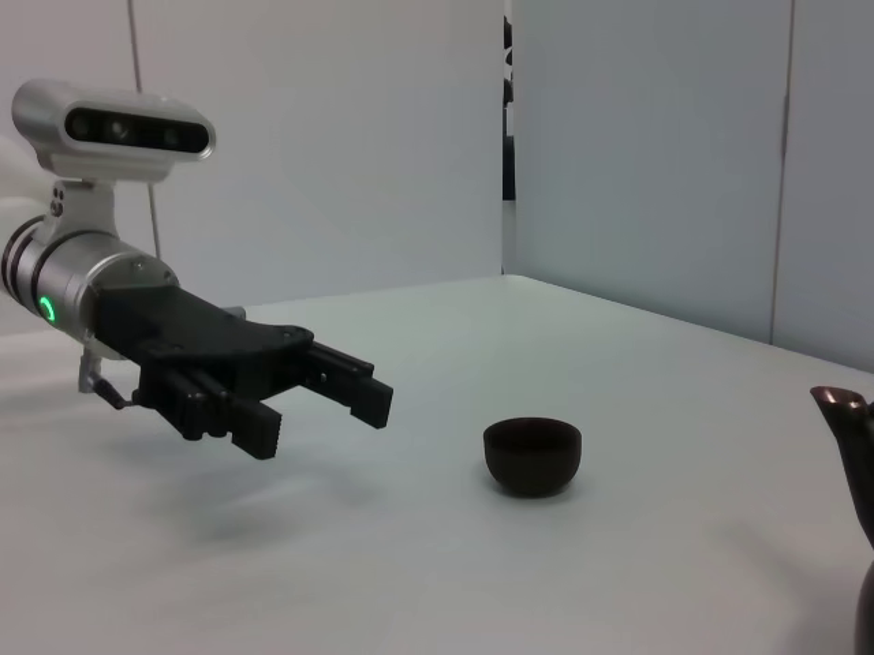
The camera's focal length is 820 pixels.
gripper opening for the teacup: 49 millimeters
depth of the teacup: 409 millimeters
